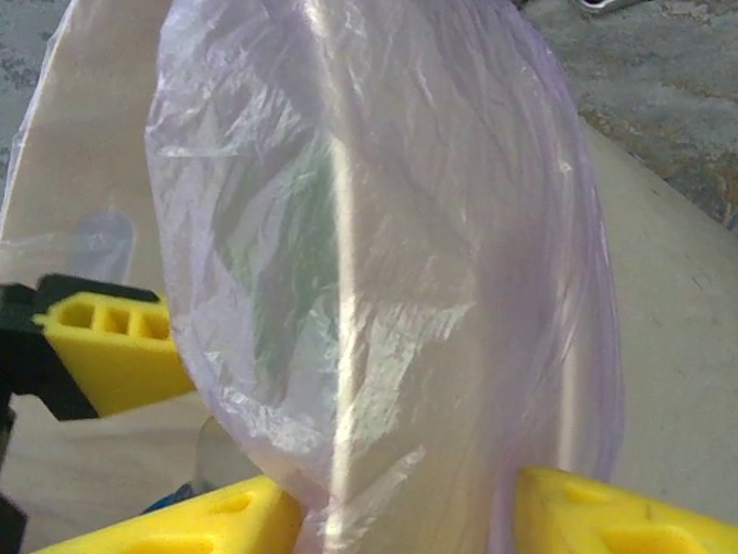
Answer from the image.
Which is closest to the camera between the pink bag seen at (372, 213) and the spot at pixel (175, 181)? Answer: pink bag seen at (372, 213)
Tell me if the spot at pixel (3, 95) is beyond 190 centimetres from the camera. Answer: no
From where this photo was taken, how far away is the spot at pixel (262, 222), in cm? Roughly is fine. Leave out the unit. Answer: 8
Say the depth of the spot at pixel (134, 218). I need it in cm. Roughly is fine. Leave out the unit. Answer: 28
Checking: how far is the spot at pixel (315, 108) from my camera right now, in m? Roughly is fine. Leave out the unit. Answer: 0.08
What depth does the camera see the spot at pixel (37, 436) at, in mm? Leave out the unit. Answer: 269
